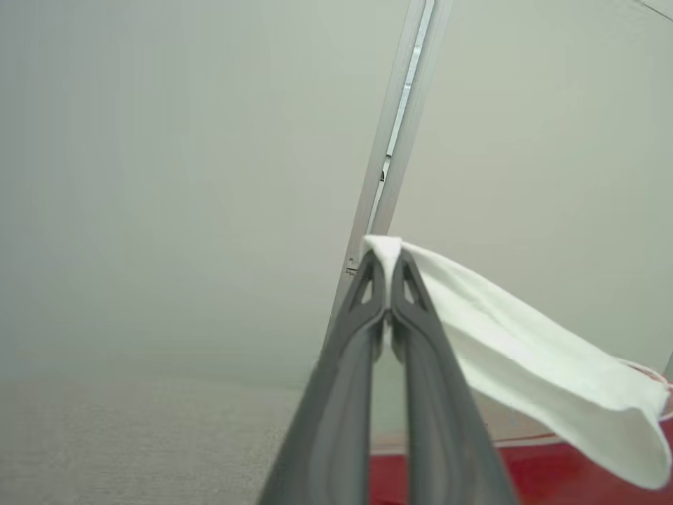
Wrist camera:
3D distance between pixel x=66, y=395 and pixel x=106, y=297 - 14.9 in
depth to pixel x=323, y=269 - 29.9 in
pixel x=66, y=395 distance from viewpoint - 16.4 in
